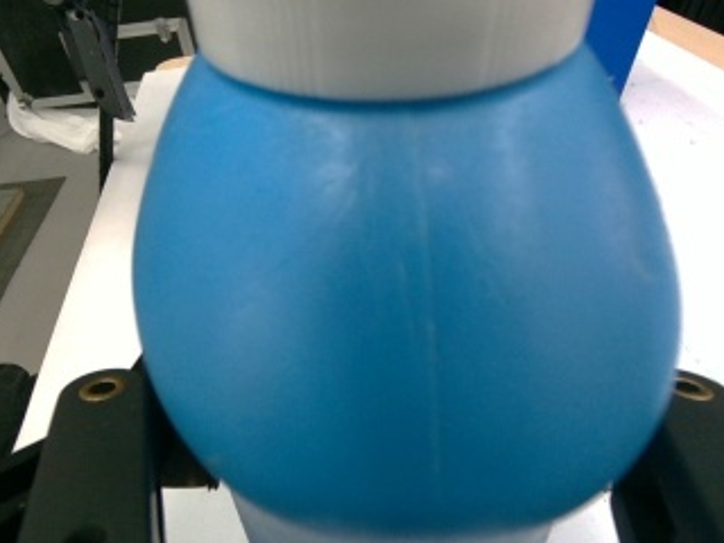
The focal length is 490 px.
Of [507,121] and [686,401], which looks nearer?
[507,121]

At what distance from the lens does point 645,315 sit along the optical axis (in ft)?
0.196

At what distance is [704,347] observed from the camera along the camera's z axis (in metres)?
0.231

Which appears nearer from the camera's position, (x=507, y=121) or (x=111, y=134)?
(x=507, y=121)

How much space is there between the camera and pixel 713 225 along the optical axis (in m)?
0.290

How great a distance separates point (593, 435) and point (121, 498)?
56 mm

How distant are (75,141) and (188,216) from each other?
194.5 cm

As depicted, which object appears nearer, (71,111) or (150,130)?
(150,130)

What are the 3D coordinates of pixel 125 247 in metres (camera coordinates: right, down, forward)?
(-0.147, -0.015, 0.294)

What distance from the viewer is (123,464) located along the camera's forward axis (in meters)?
0.061

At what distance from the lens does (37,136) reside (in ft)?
5.600

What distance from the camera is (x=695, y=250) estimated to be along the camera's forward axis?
276mm

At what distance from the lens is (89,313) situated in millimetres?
256

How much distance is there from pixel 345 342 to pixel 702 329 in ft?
0.800

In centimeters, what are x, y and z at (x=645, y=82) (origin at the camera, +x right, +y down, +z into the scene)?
(23.1, -15.5, 42.0)

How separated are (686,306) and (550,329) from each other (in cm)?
23.7

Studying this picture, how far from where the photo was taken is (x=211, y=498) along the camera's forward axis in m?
0.185
